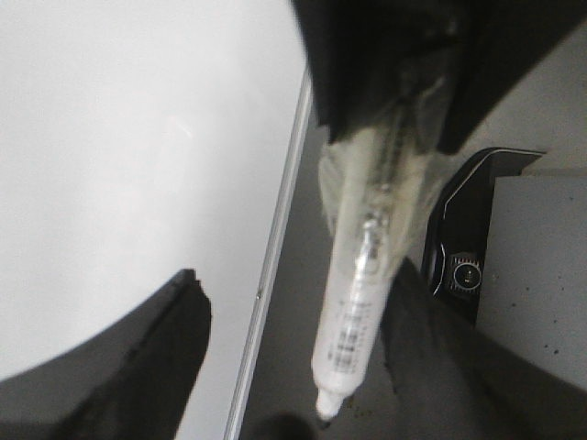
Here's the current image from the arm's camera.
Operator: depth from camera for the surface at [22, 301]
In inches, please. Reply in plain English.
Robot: Approximately 10.5 inches.
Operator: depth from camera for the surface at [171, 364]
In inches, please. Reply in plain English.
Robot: Approximately 3.9 inches.
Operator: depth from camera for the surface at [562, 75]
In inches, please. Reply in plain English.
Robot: Approximately 40.4 inches.
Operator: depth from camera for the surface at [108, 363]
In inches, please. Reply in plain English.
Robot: Approximately 3.0 inches.
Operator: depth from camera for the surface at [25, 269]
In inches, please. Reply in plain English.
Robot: Approximately 10.5 inches.
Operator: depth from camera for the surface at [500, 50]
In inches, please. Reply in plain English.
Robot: Approximately 2.6 inches.
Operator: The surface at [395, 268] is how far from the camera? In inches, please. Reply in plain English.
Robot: Roughly 3.6 inches.
